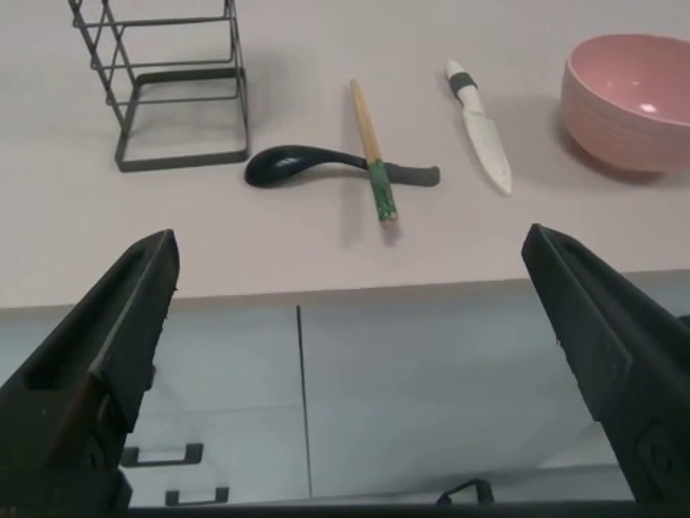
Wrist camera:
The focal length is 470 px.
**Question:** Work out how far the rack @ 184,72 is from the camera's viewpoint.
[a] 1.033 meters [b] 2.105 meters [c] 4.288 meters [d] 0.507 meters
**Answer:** d

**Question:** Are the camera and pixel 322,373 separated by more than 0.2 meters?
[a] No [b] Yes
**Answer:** b

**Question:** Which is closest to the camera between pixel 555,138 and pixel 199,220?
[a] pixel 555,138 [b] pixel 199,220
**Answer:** b

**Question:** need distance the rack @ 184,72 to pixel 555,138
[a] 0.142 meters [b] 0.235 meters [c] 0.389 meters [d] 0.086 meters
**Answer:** c

